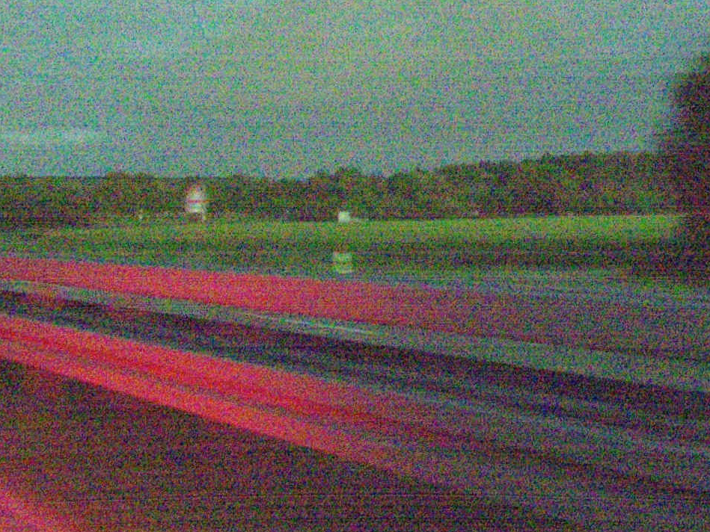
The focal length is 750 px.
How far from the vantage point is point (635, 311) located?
15.0m

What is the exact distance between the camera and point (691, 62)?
19.3 metres

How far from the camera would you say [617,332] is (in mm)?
12778

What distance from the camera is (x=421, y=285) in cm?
1976

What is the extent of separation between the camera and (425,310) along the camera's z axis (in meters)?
16.5

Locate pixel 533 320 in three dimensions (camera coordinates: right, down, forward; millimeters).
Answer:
(3522, 1044, 14650)

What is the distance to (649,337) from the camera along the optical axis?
12179mm

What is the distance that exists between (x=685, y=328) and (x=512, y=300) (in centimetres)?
452

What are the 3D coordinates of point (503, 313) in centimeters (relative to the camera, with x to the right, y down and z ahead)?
(336, 102, 1678)

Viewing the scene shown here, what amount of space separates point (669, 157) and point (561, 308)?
24.7ft

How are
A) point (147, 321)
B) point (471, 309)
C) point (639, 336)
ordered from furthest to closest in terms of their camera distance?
point (471, 309), point (147, 321), point (639, 336)

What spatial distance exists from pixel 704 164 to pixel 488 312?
7024mm

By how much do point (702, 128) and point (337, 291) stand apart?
10.5 metres

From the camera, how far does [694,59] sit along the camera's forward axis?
1880cm

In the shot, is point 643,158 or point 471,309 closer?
point 471,309

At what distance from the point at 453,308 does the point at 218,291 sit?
719cm

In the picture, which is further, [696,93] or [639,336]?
[696,93]

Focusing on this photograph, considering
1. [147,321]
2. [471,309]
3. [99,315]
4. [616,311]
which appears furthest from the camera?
[471,309]

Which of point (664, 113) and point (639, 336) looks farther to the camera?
point (664, 113)

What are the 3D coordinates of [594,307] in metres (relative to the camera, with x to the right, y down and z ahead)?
(5.11, 0.86, 15.76)

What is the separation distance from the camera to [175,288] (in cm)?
2234

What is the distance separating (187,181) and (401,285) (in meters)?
9.70

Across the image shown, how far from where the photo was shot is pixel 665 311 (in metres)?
14.7
